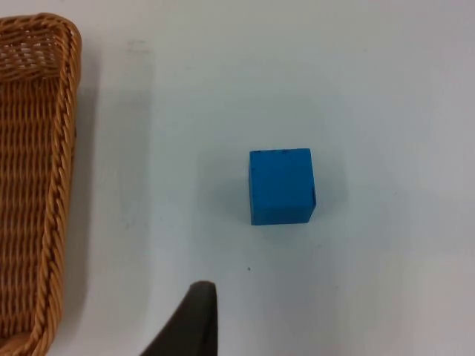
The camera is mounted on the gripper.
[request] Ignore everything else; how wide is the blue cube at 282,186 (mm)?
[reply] Approximately 50 mm.
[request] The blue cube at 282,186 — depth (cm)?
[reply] 35.0 cm from the camera.
